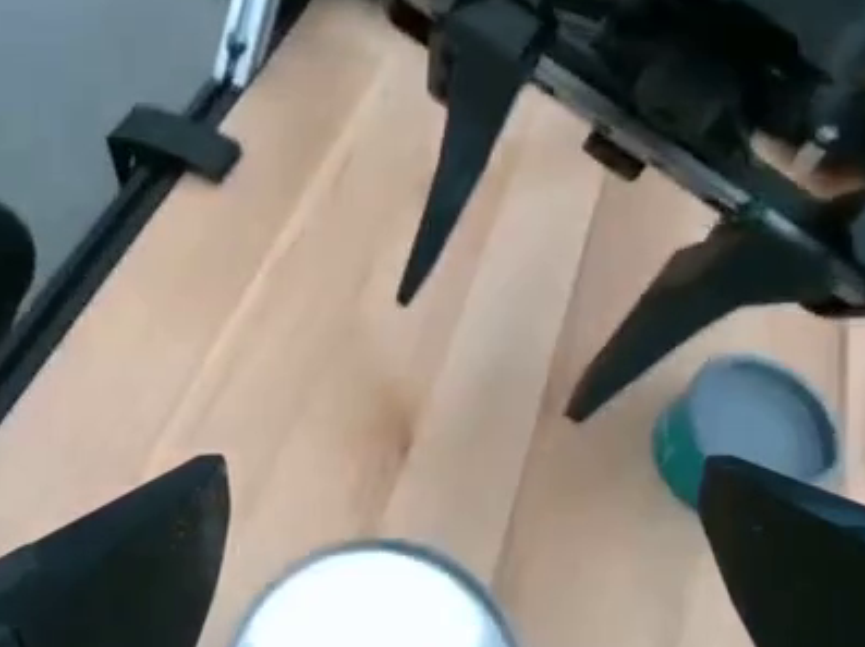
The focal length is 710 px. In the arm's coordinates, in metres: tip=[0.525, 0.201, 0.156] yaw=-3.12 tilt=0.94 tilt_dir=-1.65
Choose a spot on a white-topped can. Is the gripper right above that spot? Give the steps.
White-topped can: at (371, 643)
Going straight down, the gripper lands at: (416, 587)
Gap right in the image: about -0.009 m
Gap up in the image: about -0.013 m
Image right, in the arm's axes = (cos(yaw), sin(yaw)) = (cos(-3.12), sin(-3.12)) = (-1.000, -0.022)
Image up, in the arm's axes = (-sin(yaw), cos(yaw)) = (0.022, -1.000)
Move = gap right * image right + gap up * image up = -0.009 * (-1.000, -0.022) + (-0.013) * (0.022, -1.000) = (0.009, 0.013) m
New position = tip + move = (0.525, 0.201) + (0.009, 0.013) = (0.534, 0.214) m
Distance to move = sqrt(0.009^2 + 0.013^2) = 0.016 m
Lined up (within 0.02 m)? 0.016 < 0.02, so yes
